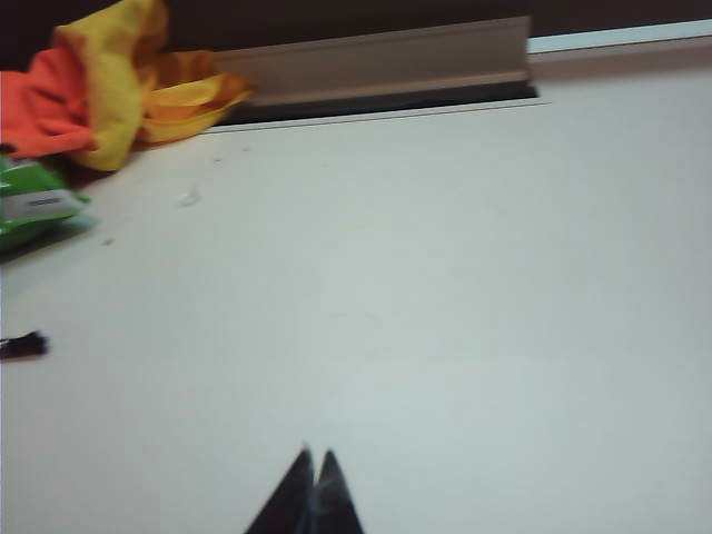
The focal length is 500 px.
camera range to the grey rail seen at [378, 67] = 60 cm
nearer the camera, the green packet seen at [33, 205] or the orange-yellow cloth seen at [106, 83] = the green packet
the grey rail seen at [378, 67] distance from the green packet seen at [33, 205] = 39 cm
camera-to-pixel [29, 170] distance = 39 cm
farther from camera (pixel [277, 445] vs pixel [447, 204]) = pixel [447, 204]
